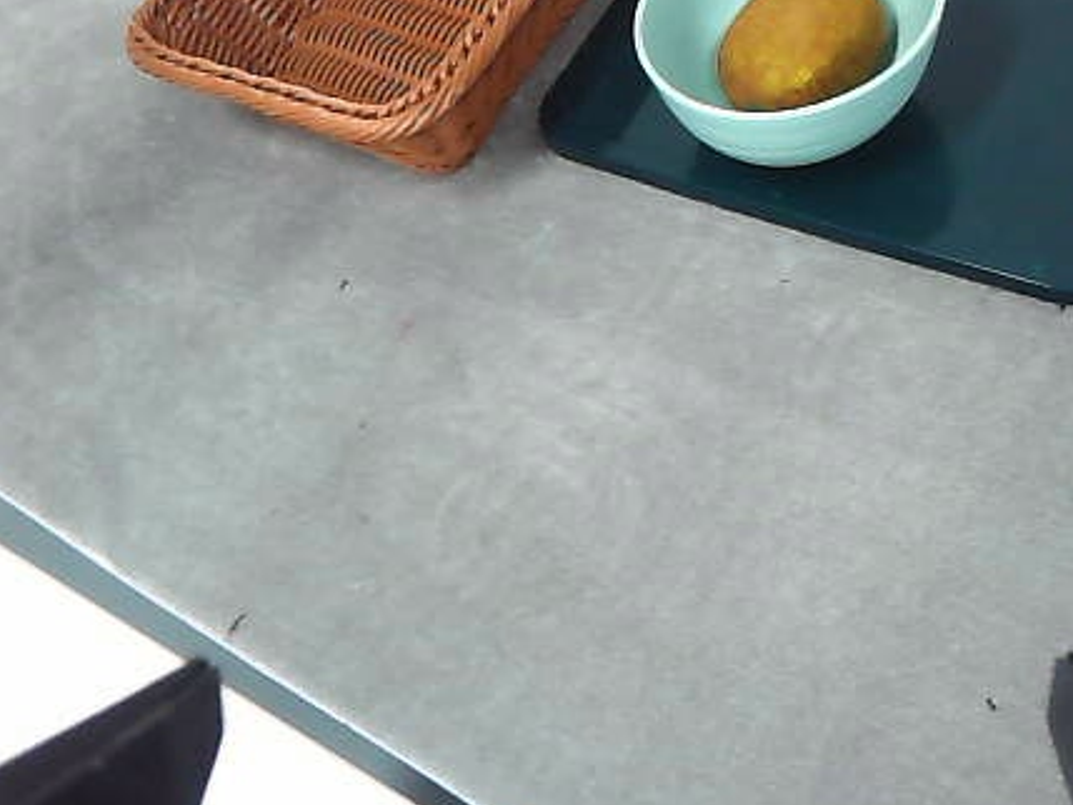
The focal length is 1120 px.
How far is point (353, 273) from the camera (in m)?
0.501
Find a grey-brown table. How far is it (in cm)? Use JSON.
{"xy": [566, 478], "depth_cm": 42.4}
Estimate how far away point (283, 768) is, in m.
0.396
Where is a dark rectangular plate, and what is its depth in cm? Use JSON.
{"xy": [1064, 123], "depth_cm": 44.3}
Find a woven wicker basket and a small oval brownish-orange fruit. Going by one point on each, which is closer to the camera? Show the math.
Woven wicker basket: pixel (376, 13), depth ≈ 57.1 cm
Small oval brownish-orange fruit: pixel (806, 33), depth ≈ 43.8 cm
Comparison: 43.8 < 57.1
Answer: small oval brownish-orange fruit
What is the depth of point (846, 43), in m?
0.440
